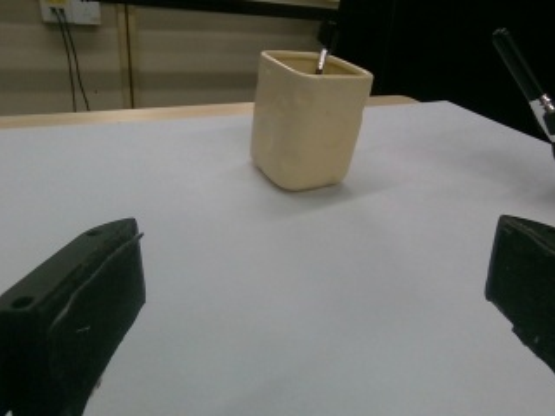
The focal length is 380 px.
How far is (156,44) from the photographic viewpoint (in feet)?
4.66

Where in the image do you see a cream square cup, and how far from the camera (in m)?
(309, 118), 0.305 m

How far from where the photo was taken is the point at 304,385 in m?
0.19

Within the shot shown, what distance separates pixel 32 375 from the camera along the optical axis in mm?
59

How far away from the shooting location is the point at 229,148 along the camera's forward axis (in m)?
0.41

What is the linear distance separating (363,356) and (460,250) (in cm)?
15.1

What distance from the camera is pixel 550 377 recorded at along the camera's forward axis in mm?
216

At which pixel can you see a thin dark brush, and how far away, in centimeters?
(323, 56), 35.8 centimeters

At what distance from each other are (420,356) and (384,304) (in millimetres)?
40

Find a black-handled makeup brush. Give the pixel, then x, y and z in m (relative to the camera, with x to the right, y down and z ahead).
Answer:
(521, 70), at (0.241, -0.136, 0.369)

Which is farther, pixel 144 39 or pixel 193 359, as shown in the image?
pixel 144 39

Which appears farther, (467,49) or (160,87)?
(160,87)

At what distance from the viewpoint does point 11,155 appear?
0.34 metres

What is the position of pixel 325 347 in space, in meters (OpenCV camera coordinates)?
(0.027, 0.079, 0.211)

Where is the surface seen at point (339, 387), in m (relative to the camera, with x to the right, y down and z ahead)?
(0.032, 0.092, 0.192)

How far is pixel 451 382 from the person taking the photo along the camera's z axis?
0.668 feet

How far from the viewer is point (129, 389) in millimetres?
176

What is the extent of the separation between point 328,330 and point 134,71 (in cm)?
146.0

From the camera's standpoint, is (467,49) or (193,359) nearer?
(193,359)

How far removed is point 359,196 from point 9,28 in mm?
1307
